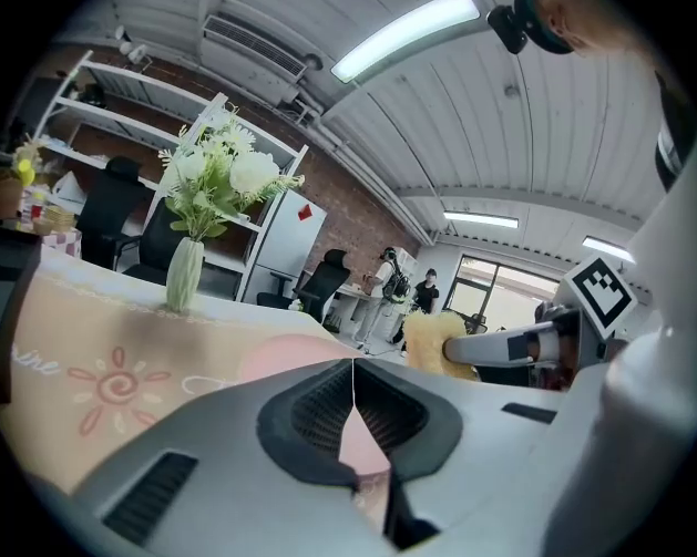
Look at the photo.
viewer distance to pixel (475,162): 156.3 centimetres.
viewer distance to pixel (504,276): 295.8 centimetres.
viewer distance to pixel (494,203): 202.0 centimetres.
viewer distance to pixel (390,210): 336.1 centimetres.
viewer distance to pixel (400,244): 390.3 centimetres.
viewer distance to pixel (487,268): 328.1 centimetres.
